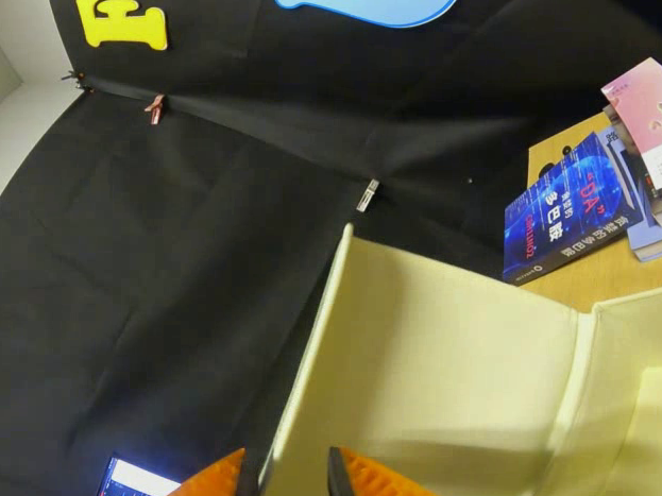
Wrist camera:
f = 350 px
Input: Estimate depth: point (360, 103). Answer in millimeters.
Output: 806 mm
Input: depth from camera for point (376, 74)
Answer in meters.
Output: 0.694 m
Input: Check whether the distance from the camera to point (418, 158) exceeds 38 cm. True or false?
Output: true
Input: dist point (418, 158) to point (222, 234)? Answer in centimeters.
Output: 56.0 cm
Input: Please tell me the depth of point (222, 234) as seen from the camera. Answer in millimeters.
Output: 882 mm
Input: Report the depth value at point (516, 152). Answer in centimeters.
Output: 73.8 cm
